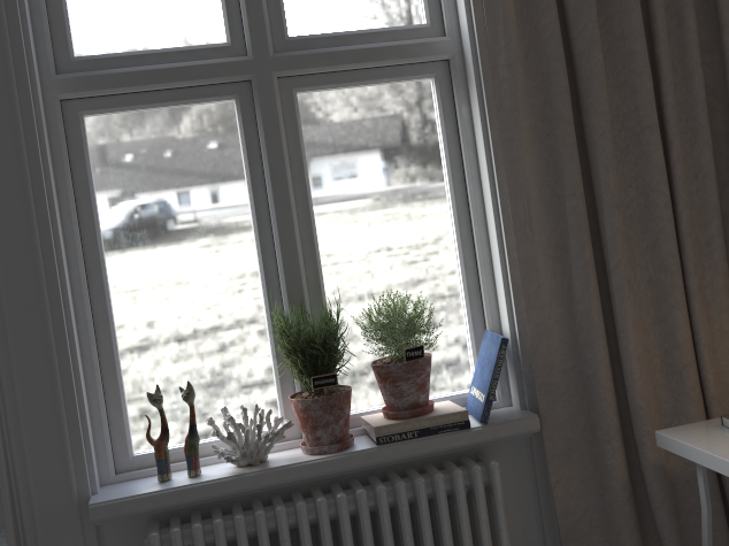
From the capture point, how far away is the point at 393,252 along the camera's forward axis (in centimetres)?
267

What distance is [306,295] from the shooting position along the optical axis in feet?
8.49

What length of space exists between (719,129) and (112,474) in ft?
5.80

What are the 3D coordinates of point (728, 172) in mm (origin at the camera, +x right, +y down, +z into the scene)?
(963, -264, 2633)

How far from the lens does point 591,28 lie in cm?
246

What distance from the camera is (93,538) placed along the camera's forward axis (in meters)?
2.43

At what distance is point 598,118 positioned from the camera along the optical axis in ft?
8.09

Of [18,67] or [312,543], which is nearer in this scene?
[18,67]

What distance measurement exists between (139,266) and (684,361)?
1.38 metres

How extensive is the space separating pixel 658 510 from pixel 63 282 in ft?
5.01

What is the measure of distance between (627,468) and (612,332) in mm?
339

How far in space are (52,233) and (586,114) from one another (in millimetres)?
1304

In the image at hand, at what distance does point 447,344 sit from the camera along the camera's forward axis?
2.71 meters

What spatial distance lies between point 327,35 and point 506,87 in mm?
486

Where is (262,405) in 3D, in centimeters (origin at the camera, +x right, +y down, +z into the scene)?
(-26, 33, 263)

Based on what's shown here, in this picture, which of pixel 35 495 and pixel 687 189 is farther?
pixel 687 189

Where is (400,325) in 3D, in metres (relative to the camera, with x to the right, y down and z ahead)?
(0.09, 0.13, 2.54)

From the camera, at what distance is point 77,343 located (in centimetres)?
246

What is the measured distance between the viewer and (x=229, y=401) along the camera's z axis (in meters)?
2.61

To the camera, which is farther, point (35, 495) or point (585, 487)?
point (585, 487)

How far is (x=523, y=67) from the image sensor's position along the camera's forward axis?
2.50 metres
